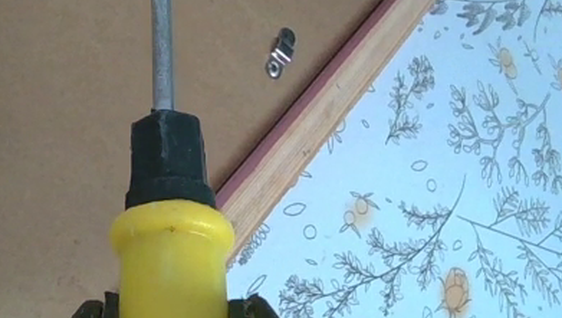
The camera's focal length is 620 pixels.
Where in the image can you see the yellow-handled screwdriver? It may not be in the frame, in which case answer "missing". <170, 238>
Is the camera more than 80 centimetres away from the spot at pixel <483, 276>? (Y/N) N
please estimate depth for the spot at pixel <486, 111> 34.3 centimetres, roughly.
